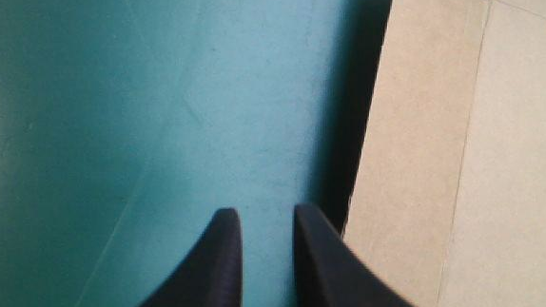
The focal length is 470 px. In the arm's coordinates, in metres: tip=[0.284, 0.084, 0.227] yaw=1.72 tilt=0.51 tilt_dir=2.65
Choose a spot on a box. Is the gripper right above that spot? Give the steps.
Box: at (459, 215)
Spot straight below the gripper: (183, 190)
Gap right in the image ≈ 0.195 m
Gap up in the image ≈ -0.031 m
Image right, in the arm's axes = (cos(yaw), sin(yaw)) = (cos(1.72), sin(1.72)) = (-0.149, 0.989)
Image up, in the arm's axes = (-sin(yaw), cos(yaw)) = (-0.989, -0.149)
Move = gap right * image right + gap up * image up = 0.195 * (-0.149, 0.989) + (-0.031) * (-0.989, -0.149) = (0.002, 0.197) m
Target = tip + move = (0.284, 0.084) + (0.002, 0.197) = (0.286, 0.281) m
Distance to move = sqrt(0.002^2 + 0.197^2) = 0.197 m
Lined up (within 0.02 m)? 0.197 >= 0.02, so no
